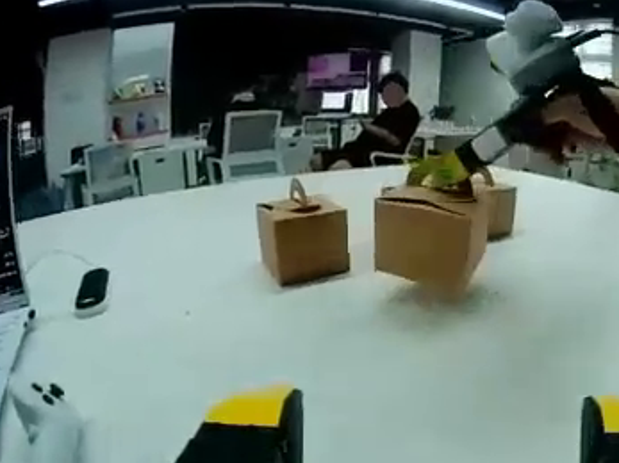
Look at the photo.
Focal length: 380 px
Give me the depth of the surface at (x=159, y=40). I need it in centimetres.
350.5 centimetres

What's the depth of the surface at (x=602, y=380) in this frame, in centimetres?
21.5 centimetres

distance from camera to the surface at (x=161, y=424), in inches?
9.7 inches

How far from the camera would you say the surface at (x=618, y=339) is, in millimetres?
255 millimetres

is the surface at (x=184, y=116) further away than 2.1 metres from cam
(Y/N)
Y

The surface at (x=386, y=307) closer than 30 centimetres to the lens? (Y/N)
N

